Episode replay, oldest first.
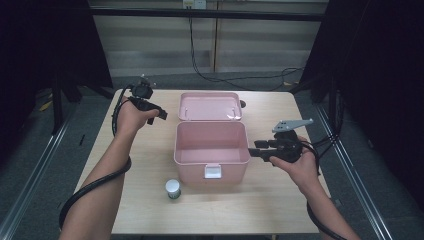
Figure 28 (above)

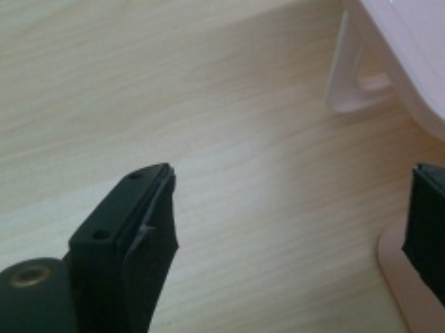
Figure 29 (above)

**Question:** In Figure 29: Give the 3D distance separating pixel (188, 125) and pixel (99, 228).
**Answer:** The straight-line distance between pixel (188, 125) and pixel (99, 228) is 18.3 centimeters.

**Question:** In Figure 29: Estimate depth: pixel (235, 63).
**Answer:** Pixel (235, 63) is at a depth of 26.6 centimeters.

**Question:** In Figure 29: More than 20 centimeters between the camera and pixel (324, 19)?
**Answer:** yes

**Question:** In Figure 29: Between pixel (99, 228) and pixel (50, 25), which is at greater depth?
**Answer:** Looking at pixel (99, 228) and pixel (50, 25), the one further back is pixel (50, 25).

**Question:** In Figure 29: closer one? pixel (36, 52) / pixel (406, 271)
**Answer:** In the depth comparison of pixel (36, 52) and pixel (406, 271), the closer one is pixel (406, 271).

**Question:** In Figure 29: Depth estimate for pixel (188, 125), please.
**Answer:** The camera sees pixel (188, 125) at a depth of 25.5 centimeters.

